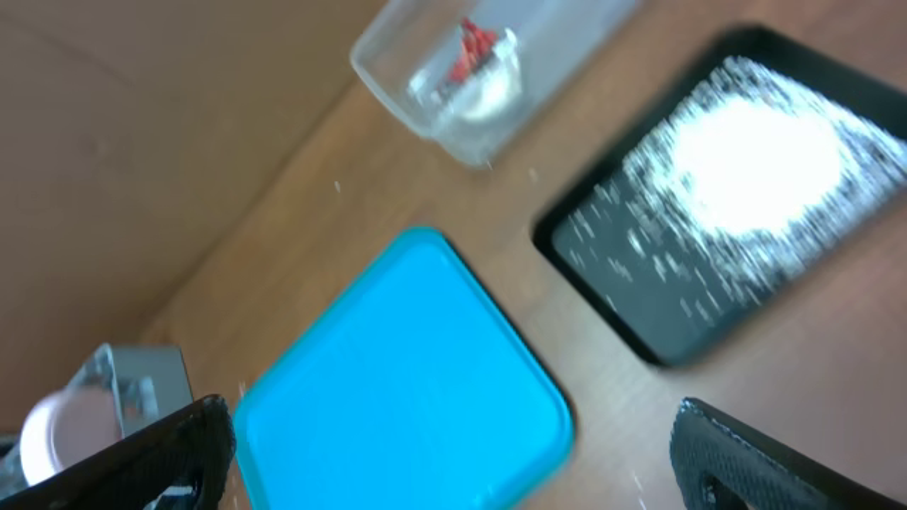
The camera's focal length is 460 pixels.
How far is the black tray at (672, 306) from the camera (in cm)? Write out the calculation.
Physical size ≈ 19.4 cm
Edge pixels: (656, 102), (809, 267)
Size in pixels = √((809 − 656)² + (267 − 102)²) = 225 px
Distance = focal length × physical size ÷ size in pixels = 460 × 19.4 ÷ 225 = 39.7 cm
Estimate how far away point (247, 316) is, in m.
0.70
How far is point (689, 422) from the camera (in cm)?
8.8
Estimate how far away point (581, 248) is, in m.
0.46
